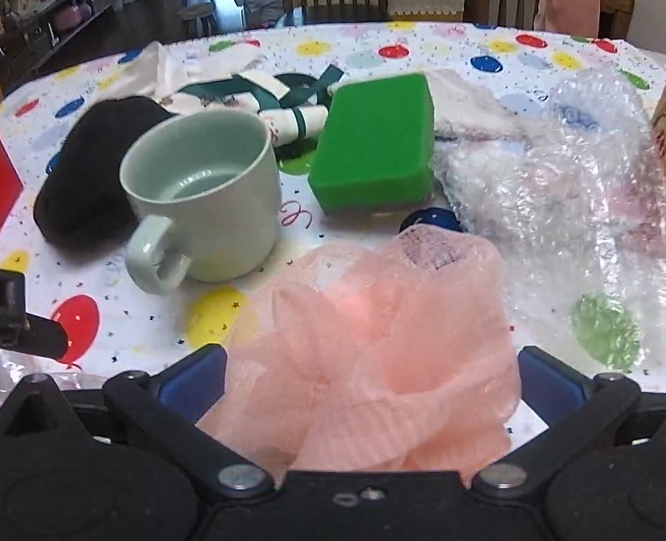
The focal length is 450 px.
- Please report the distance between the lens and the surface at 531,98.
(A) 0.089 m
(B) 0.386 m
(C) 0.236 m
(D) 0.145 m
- (B)
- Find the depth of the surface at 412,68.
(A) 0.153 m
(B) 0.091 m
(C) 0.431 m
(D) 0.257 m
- (C)
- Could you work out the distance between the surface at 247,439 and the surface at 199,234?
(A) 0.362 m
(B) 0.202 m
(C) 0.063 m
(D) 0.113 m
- (D)
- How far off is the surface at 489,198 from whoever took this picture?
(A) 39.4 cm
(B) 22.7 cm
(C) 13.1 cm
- (B)
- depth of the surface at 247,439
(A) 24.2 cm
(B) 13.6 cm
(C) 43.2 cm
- (B)
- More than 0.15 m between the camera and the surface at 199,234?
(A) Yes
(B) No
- (A)
